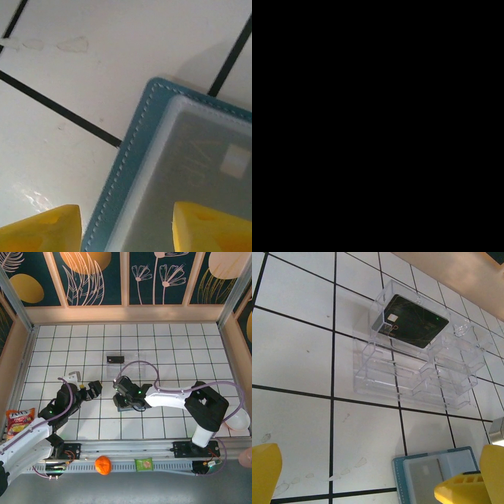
- hand move to the greyish card at (243, 176): Right: 0.044 metres, up: 0.003 metres, forward: 0.017 metres.
- the card holder at (132, 143) along-axis offset from fingertips: 0.033 metres.
- the card holder at (132, 143) lateral offset from jaws: Right: 0.003 metres.
